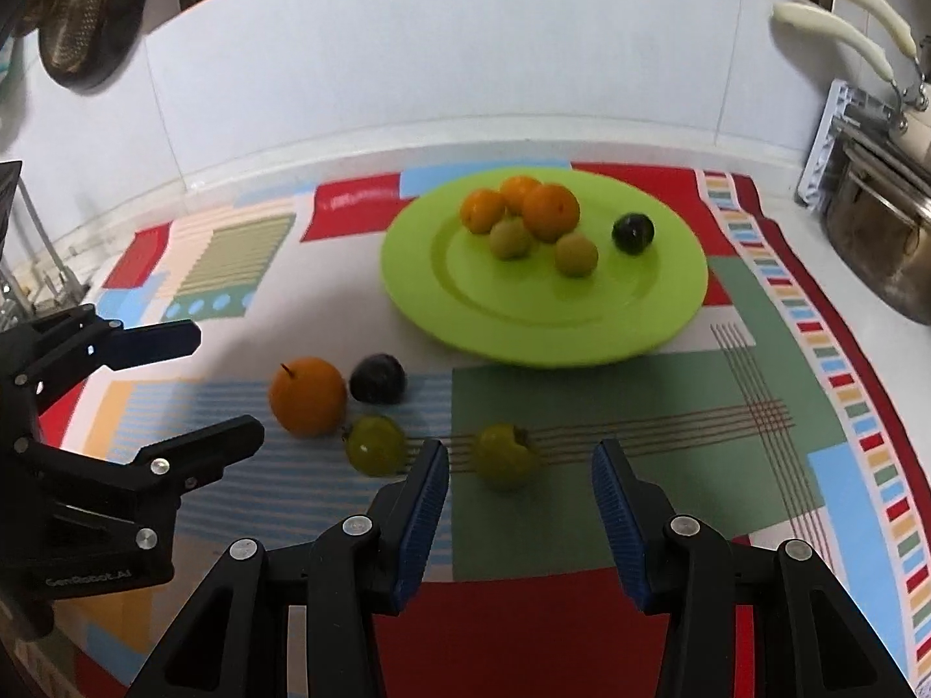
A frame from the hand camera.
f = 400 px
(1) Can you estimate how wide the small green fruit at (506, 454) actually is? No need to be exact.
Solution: 25 millimetres
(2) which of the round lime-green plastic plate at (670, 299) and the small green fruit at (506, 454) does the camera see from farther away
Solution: the round lime-green plastic plate
